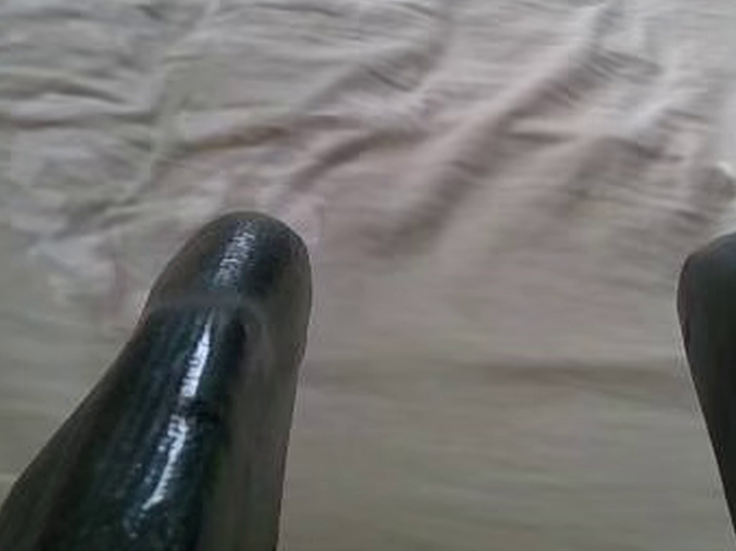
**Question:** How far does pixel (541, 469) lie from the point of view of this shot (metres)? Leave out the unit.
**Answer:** 0.332

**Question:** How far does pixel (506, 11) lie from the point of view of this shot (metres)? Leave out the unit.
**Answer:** 0.549

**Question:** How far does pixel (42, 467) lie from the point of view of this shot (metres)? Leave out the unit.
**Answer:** 0.067

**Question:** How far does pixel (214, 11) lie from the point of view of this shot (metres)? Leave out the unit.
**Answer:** 0.505

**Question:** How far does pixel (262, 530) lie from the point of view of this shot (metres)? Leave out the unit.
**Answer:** 0.081

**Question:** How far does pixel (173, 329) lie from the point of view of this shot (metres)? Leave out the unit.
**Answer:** 0.075

